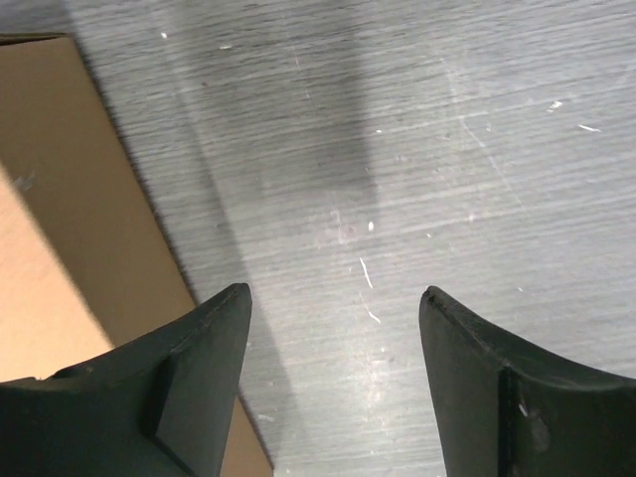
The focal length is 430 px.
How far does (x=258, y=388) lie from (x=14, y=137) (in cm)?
16.9

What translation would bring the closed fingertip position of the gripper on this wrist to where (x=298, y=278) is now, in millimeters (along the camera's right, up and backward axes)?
(-14, 1, -54)

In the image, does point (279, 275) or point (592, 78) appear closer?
point (592, 78)

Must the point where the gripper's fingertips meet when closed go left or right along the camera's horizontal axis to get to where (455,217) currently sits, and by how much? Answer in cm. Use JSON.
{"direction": "right", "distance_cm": 5.5}

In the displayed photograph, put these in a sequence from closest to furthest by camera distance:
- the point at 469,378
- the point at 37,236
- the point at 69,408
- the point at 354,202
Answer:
the point at 69,408
the point at 469,378
the point at 37,236
the point at 354,202

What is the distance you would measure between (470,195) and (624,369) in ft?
0.472

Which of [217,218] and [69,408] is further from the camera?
[217,218]

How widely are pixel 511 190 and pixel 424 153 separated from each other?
4.1 centimetres

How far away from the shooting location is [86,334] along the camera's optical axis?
143 mm

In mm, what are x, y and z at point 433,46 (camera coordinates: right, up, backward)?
(42, 69, -153)

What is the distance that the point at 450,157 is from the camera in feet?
0.565

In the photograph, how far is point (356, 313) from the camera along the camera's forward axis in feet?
0.696

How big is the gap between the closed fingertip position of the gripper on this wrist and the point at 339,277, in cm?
5.3

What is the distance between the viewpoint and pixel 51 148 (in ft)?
0.444

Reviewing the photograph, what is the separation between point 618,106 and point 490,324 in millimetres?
117

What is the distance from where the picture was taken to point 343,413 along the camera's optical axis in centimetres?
24.7

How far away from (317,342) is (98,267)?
0.113m

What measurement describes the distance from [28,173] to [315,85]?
0.097 metres

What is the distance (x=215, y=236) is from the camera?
194mm

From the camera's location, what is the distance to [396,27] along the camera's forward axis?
151 millimetres

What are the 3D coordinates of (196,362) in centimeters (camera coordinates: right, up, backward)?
(-2.7, -2.7, -9.6)

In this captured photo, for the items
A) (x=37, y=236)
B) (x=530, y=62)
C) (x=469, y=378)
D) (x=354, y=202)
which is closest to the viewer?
(x=469, y=378)

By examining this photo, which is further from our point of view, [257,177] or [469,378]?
[257,177]

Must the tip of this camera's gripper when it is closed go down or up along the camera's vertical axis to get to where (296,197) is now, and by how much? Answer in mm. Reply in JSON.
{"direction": "up", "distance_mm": 37}

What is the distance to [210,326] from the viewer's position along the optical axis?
0.107 meters

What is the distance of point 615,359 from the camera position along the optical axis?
0.220 meters

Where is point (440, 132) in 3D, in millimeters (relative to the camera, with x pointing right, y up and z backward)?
(49, 42, -168)
